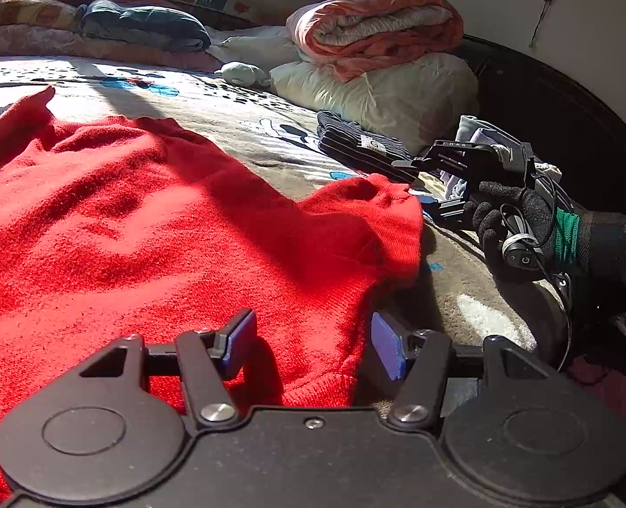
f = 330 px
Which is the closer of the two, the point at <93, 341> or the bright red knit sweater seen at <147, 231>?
The point at <93, 341>.

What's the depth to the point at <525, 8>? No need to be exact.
Around 83 centimetres.

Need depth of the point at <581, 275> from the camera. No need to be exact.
Around 24 centimetres.

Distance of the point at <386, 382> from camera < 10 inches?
Yes.

